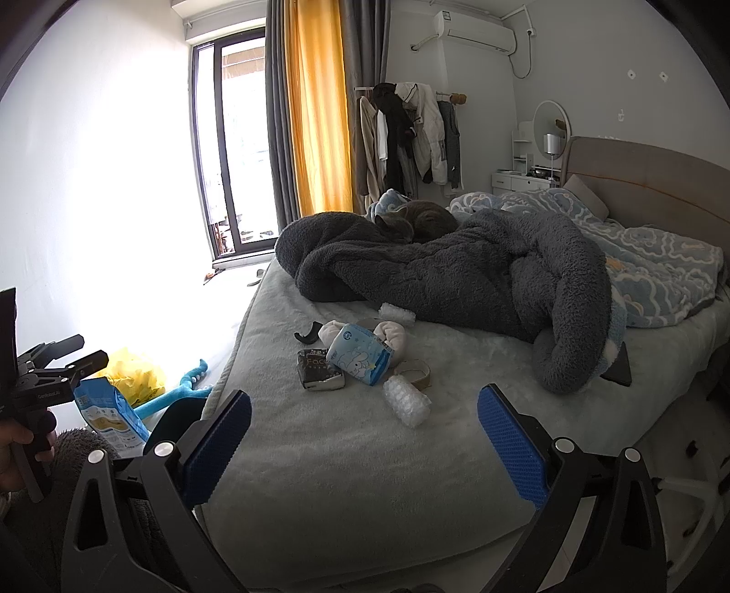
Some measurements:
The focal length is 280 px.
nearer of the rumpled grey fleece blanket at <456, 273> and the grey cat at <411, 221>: The rumpled grey fleece blanket
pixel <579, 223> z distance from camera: 108.9 cm
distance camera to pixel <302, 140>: 181.0 cm
